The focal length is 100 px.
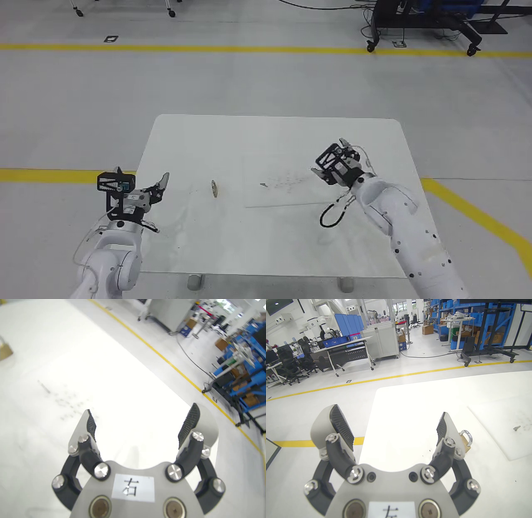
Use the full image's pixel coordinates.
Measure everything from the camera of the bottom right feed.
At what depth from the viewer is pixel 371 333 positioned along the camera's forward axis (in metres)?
2.61

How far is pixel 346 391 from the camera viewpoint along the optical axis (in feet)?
6.71

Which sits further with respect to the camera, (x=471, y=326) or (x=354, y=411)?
(x=471, y=326)

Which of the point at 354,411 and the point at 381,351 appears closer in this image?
the point at 354,411

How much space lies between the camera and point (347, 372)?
9.237ft

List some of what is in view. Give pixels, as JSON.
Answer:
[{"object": "key", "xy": [517, 428]}]

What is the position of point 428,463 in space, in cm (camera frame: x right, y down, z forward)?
(8.5, 14.3, 25.4)

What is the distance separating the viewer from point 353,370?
283.4 cm

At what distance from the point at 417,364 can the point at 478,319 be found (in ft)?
5.69

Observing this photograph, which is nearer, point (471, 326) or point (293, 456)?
point (293, 456)

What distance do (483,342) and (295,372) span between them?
558.6cm

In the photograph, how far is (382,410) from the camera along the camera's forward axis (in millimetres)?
410

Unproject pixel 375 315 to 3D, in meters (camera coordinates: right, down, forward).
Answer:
(-0.529, -2.505, 2.544)

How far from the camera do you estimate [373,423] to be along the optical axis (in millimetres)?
375

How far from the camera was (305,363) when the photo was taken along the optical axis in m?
3.45

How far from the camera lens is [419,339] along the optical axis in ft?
14.29

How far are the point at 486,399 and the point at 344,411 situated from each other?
66.97 inches

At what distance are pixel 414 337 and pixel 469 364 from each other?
3.91 metres
